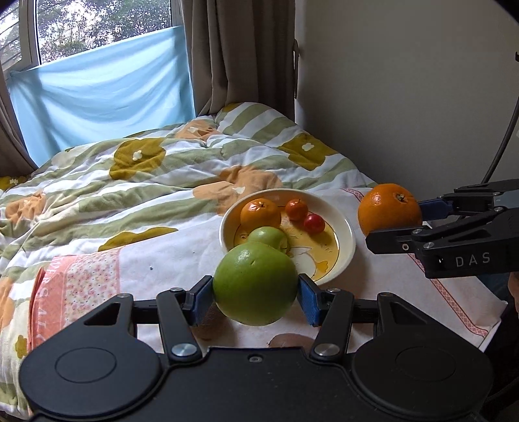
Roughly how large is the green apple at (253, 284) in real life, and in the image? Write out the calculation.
Physical size ≈ 4.7 cm
Edges: (217, 266), (292, 303)
Size in pixels = sqrt((292 - 217)^2 + (303 - 266)^2) = 84 px
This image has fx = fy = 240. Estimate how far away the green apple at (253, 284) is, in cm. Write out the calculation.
Distance = focal length * physical size / size in pixels = 240 * 4.7 / 84 = 13.4 cm
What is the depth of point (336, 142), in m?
1.15
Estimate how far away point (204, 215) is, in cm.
67.1
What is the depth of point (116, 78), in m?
1.02
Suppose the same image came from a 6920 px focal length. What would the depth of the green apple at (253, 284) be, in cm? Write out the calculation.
Distance = focal length * physical size / size in pixels = 6920 * 4.7 / 84 = 387.2 cm
